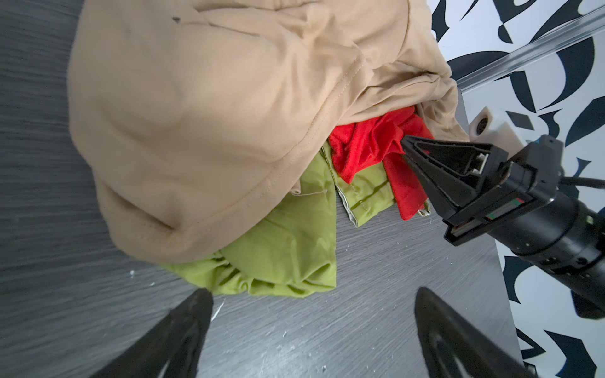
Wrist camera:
**To get the tan cloth located at 213,114 over to the red cloth located at 366,147, would it have to go right or left in the image?**
Right

**In the camera image, which side of the green cloth located at 287,255 is the gripper on: left or right?**
Right

**As seen in the frame, should the tan cloth located at 213,114 be carried up or down to reach the green cloth located at 287,255?**
Down

**Against the tan cloth located at 213,114, is the red cloth located at 366,147 nearer to or farther from the camera? Reply closer or farther.**
Farther

**In the image, to move the red cloth located at 366,147 to the green cloth located at 287,255, is the direction down or up?**
Down

**Is the green cloth located at 287,255 positioned nearer to the camera than the red cloth located at 366,147, or farther away from it? Answer with closer or farther.**
Closer

